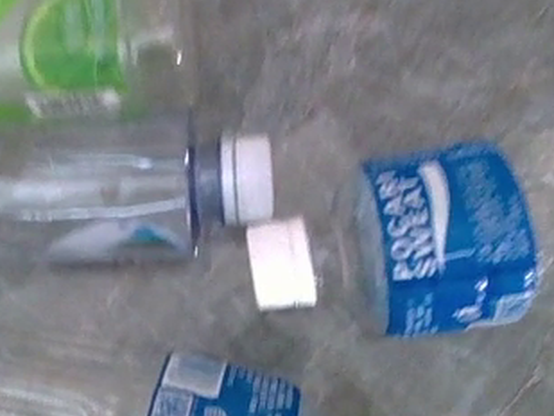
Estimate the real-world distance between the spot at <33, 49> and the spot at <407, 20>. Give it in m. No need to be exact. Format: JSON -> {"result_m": 0.16}
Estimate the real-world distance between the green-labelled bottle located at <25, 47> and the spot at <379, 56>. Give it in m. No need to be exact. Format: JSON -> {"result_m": 0.15}
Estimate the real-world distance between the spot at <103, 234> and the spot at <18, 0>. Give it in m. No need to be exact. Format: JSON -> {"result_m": 0.09}
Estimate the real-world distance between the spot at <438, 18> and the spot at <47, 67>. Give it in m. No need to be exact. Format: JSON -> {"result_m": 0.17}
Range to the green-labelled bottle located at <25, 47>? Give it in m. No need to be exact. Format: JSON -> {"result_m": 0.24}
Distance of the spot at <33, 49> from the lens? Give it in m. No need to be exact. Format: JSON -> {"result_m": 0.24}
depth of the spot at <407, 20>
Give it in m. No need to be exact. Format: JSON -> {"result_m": 0.31}
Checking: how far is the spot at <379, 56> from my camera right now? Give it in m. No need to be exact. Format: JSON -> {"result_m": 0.30}
